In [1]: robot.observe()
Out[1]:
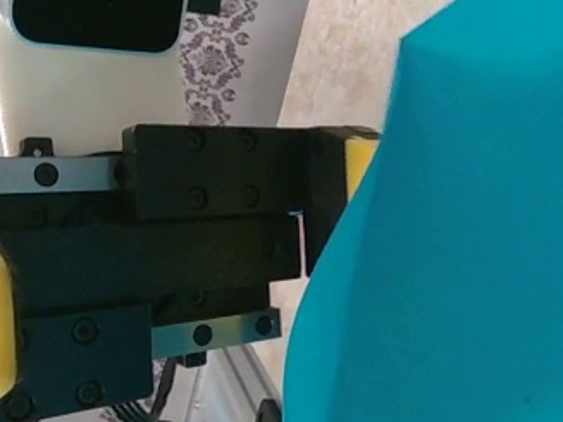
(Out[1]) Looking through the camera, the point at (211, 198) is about 178 millimeters away.
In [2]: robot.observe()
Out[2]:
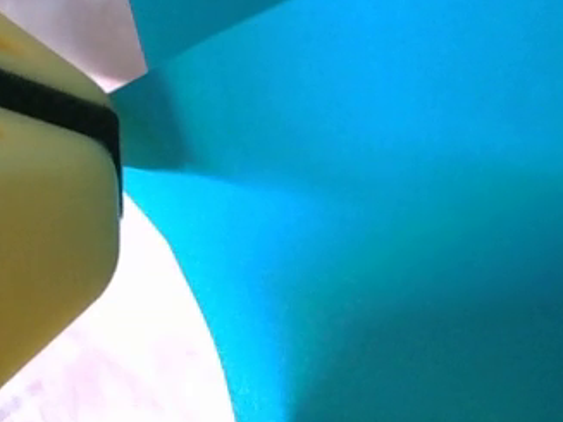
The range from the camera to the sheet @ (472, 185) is 61 millimeters.
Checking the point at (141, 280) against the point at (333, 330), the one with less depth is the point at (333, 330).
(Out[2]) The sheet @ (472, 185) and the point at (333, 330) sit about 27 millimeters from each other.
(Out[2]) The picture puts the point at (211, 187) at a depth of 89 millimeters.
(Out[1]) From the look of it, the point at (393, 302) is 160 millimeters from the camera.
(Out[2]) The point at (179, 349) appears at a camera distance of 111 millimeters.
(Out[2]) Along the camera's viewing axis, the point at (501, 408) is 65 millimeters out.
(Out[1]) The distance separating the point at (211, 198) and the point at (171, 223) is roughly 12 millimeters.
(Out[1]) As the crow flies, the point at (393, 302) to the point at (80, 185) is 83 millimeters.
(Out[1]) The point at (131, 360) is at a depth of 166 millimeters.
